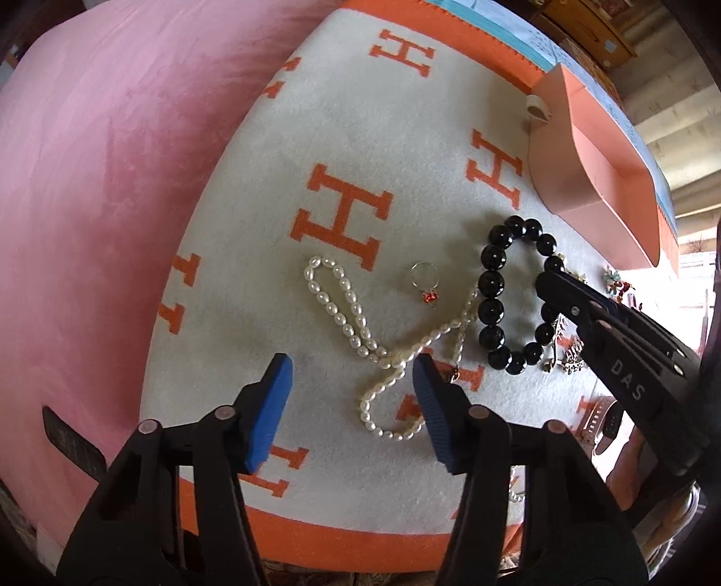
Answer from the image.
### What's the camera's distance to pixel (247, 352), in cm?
13.3 cm.

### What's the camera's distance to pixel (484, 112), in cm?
16.2 cm.

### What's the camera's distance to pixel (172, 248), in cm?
24.9 cm.

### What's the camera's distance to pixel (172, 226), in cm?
25.0 cm.

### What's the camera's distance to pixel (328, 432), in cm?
13.7 cm.

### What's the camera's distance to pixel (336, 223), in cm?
14.3 cm.

